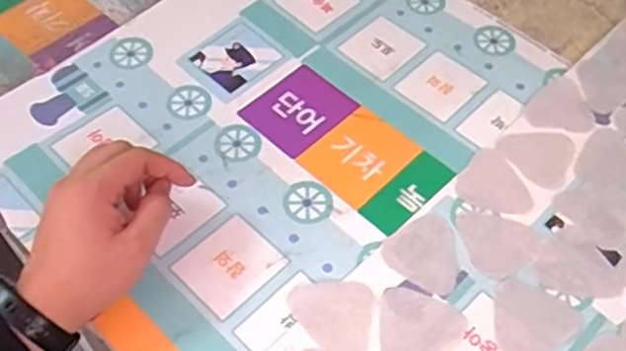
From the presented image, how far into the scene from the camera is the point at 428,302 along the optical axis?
0.463 metres

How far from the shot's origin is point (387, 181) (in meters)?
0.527

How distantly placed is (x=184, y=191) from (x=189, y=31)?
0.187 m

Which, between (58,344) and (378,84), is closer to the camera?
(58,344)

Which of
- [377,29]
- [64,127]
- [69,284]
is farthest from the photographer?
[377,29]

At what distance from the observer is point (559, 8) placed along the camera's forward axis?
24.99 inches

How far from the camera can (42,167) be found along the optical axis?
1.819ft

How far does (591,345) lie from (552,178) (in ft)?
0.459

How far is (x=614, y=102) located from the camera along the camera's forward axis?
0.567m

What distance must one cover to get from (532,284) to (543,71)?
0.218 metres

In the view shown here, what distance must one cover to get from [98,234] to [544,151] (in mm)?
362

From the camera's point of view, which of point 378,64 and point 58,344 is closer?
point 58,344

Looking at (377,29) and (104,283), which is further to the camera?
(377,29)

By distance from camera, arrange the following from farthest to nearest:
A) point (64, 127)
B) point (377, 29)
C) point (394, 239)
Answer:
point (377, 29), point (64, 127), point (394, 239)

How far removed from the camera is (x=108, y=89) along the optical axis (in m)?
0.588

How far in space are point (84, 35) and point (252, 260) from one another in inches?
11.93

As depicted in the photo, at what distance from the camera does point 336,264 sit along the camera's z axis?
18.98 inches

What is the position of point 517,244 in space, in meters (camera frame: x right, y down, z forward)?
(0.157, 0.053, 0.494)

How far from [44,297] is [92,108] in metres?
0.215

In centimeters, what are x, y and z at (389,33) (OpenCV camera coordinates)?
(7.4, -13.9, 62.5)

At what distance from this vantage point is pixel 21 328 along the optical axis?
40.7 centimetres

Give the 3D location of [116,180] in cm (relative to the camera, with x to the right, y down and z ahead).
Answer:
(-13.3, 0.4, 43.4)

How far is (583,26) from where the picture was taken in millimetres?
623
